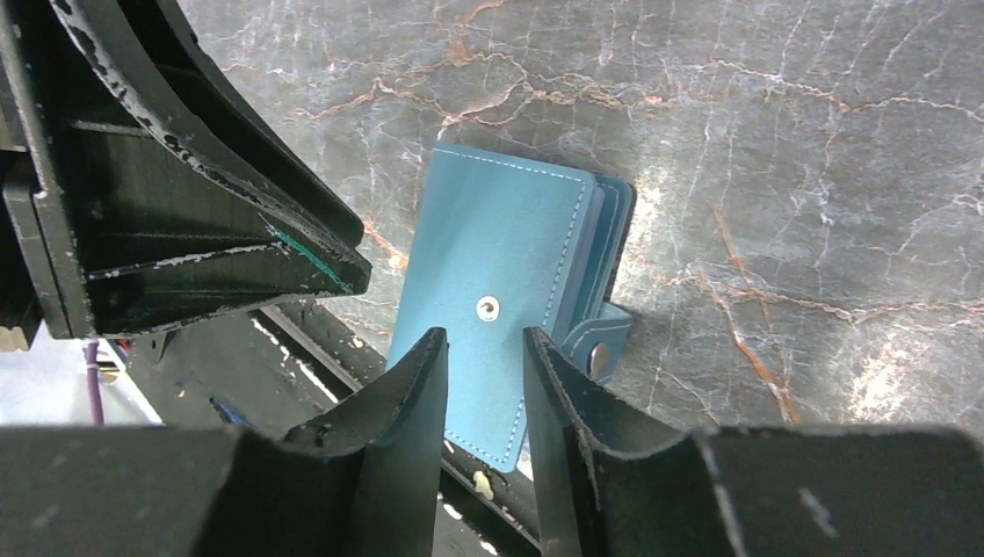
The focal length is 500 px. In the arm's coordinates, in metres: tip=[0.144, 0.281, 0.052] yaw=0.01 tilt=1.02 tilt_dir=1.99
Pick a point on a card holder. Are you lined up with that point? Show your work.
Card holder: at (523, 219)
Where the gripper would land if lowered vertically: (549, 328)
Gap right in the picture ≈ 0.002 m
Gap up in the picture ≈ 0.038 m
Picture right, in the arm's axes = (cos(yaw), sin(yaw)) = (cos(0.01), sin(0.01)) = (1.000, 0.010)
Picture up, in the arm's axes = (-sin(yaw), cos(yaw)) = (-0.010, 1.000)
Move = gap right × picture right + gap up × picture up = 0.002 × (1.000, 0.010) + 0.038 × (-0.010, 1.000) = (0.002, 0.038) m
New position = tip + move = (0.144, 0.281) + (0.002, 0.038) = (0.146, 0.319) m
Distance to move = √(0.002² + 0.038²) = 0.038 m
Lined up (within 0.02 m)? 0.038 ≥ 0.02, so no
